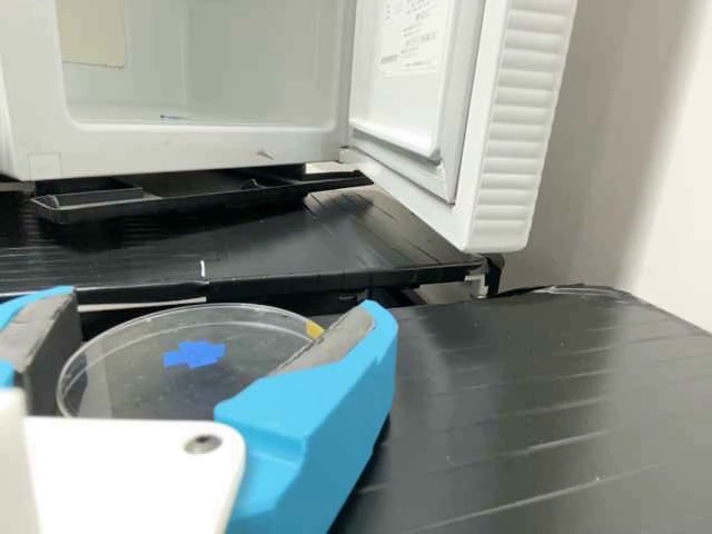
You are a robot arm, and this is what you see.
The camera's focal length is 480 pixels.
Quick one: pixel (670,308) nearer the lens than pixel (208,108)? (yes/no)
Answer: yes
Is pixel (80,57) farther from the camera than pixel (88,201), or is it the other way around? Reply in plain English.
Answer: Looks like pixel (80,57).
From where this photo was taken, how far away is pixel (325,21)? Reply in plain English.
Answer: About 50.4 cm.
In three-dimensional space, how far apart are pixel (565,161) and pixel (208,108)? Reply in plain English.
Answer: It comes to 46.5 cm.
